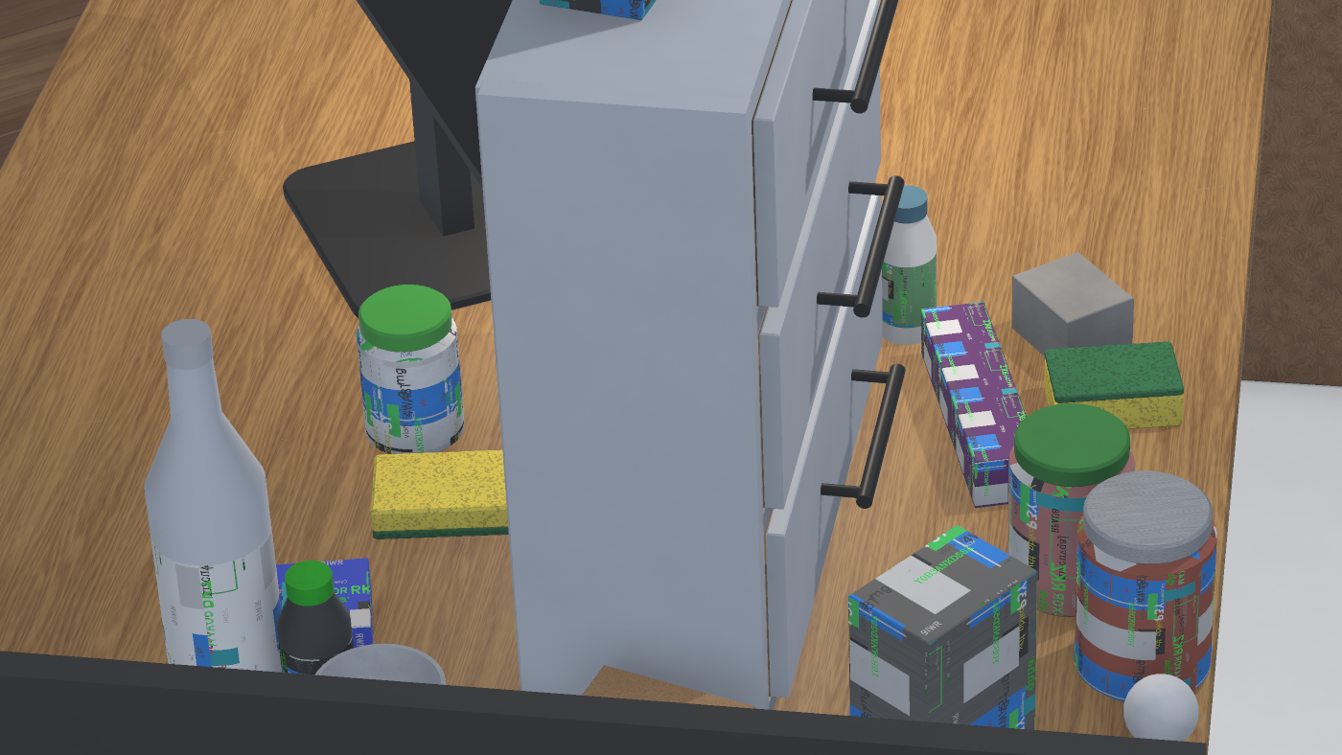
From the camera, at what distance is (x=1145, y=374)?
2.968 meters

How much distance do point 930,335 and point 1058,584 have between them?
0.286 meters

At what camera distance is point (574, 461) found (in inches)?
102.72

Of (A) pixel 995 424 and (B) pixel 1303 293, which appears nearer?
(A) pixel 995 424

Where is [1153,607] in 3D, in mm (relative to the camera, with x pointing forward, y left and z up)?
(2677, -305, -146)

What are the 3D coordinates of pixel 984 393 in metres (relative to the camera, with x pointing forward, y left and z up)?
(2.946, -0.218, -0.011)

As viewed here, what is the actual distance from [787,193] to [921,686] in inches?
12.31

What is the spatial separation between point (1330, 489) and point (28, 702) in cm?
204.0

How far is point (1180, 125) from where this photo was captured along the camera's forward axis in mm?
3288

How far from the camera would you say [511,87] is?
2.468 m

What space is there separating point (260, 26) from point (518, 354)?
0.964 metres

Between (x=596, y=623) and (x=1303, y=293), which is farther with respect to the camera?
(x=1303, y=293)

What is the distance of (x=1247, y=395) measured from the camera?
418.5 centimetres

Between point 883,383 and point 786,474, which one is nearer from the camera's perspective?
point 786,474

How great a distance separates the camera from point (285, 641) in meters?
2.685

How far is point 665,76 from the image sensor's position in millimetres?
2473

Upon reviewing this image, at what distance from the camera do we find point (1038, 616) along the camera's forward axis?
9.214ft
